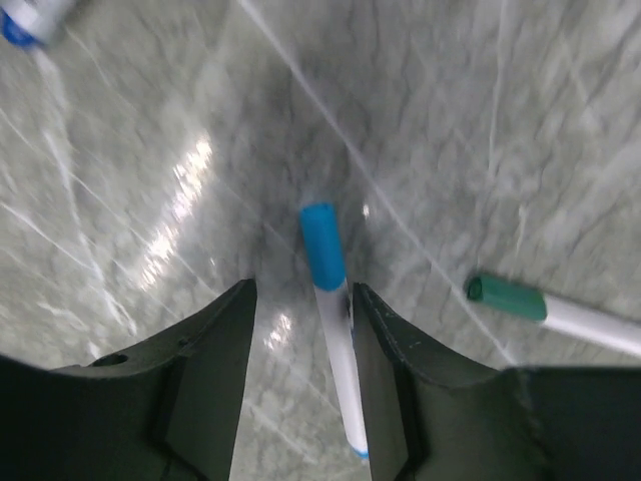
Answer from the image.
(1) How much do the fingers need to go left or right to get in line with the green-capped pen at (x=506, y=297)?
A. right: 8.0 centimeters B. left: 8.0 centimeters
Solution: A. right: 8.0 centimeters
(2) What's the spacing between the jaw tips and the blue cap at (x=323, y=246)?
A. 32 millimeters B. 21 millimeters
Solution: B. 21 millimeters
